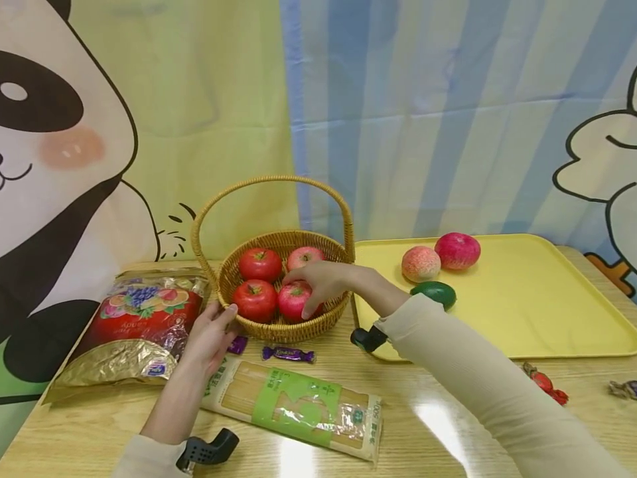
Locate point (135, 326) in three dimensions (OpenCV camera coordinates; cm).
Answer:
(-31.0, 16.5, 50.3)

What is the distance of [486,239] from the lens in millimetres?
707

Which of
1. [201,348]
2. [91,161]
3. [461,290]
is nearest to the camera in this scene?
[201,348]

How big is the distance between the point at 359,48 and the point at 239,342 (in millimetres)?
531

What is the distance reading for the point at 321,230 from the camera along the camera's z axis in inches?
25.91

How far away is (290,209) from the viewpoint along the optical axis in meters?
0.60

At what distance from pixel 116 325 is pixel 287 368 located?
304 mm

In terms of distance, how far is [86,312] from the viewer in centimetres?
56.6

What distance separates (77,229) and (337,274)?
1.578ft

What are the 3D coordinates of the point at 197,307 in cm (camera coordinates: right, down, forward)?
(-22.0, 13.9, 55.1)

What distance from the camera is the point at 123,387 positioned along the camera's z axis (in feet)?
1.54

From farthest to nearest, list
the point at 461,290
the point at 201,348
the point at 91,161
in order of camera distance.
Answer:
the point at 461,290
the point at 91,161
the point at 201,348

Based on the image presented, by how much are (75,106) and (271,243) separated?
0.42 m

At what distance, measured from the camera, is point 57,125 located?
456 mm

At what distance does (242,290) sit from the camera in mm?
521

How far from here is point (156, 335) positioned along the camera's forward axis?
49.2 cm

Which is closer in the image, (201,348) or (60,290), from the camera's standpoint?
(201,348)

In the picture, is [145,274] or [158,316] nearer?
[158,316]

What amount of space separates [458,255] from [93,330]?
0.67 m

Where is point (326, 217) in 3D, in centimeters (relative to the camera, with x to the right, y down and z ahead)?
(1.7, -4.9, 64.0)

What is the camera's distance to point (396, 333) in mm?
359

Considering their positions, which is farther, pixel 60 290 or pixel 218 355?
pixel 60 290

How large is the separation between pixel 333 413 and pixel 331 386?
39mm
